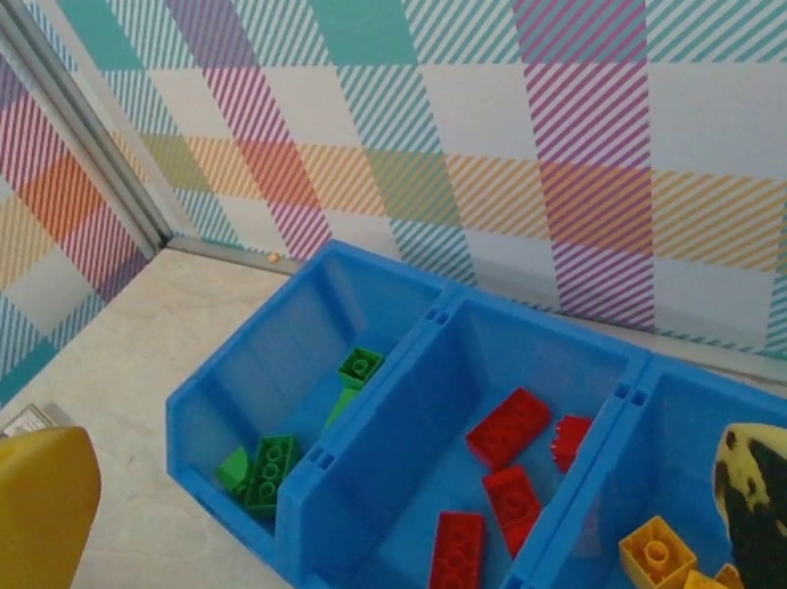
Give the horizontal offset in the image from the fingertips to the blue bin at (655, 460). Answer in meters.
right by 0.173 m
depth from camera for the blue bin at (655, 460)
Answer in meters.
about 0.421 m
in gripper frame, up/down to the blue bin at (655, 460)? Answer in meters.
down by 0.258 m
